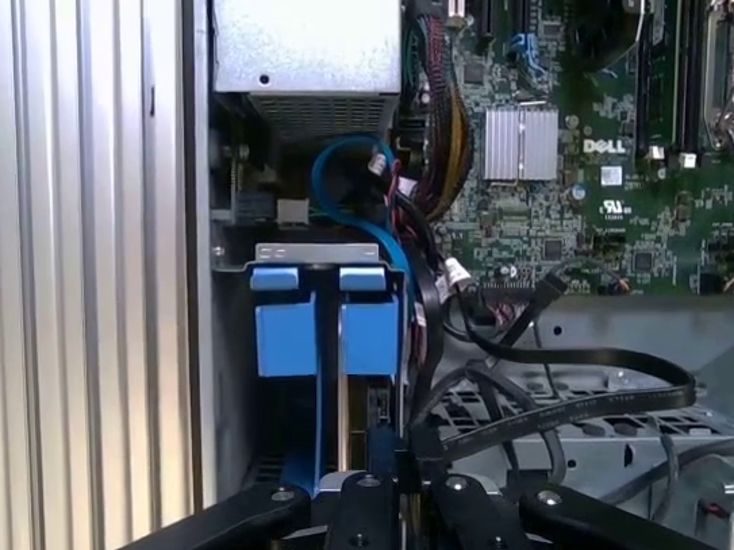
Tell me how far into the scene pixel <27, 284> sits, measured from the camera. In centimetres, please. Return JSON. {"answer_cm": 33.4}
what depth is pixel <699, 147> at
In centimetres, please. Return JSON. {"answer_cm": 31.9}
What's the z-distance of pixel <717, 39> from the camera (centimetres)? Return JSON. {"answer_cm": 32.6}
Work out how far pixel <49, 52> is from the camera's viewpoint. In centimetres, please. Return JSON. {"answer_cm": 32.9}
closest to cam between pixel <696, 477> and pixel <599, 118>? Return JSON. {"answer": "pixel <696, 477>"}
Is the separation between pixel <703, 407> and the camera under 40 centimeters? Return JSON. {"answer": true}
